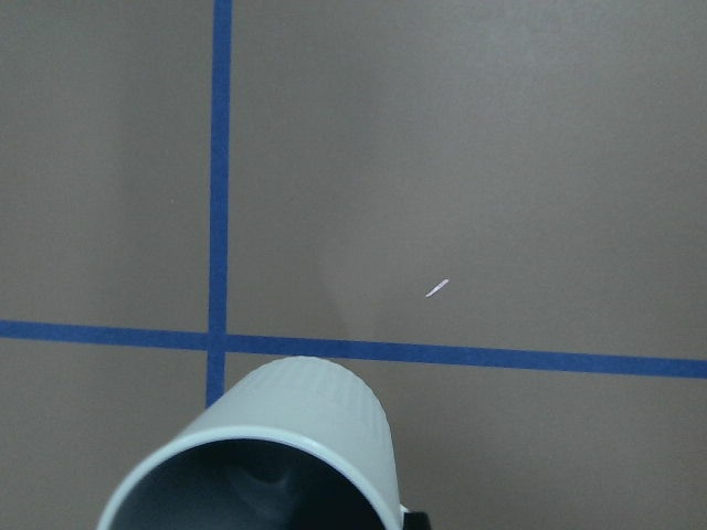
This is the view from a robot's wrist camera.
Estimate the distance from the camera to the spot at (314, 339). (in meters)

0.281 metres.

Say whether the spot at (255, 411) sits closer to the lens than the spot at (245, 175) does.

Yes.

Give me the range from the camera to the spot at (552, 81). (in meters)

0.270 metres.

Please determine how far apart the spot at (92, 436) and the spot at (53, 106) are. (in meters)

0.186 metres.

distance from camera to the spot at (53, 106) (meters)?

0.281 metres.

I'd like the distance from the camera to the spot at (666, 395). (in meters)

0.275 metres.

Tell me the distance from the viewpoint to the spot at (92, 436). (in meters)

0.288 metres.

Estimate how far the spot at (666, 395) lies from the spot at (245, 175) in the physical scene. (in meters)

0.257 metres.

